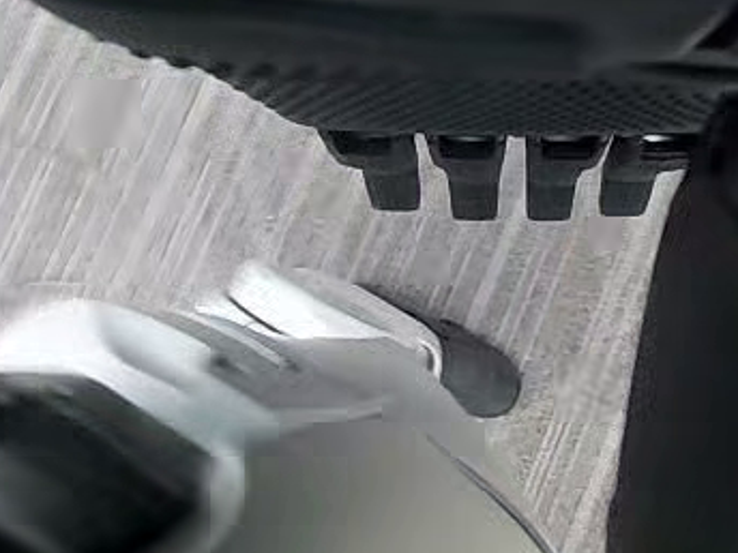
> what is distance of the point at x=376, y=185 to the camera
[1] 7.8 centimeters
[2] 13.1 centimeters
[2]
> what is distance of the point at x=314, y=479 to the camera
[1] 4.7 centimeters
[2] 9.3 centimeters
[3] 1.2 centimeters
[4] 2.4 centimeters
[2]
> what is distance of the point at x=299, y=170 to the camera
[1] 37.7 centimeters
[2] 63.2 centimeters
[2]
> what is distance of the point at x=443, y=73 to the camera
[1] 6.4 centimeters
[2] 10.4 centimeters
[1]
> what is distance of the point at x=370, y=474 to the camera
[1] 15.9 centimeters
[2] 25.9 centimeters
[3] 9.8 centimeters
[3]
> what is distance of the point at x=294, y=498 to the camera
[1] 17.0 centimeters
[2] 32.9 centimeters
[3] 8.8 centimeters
[3]
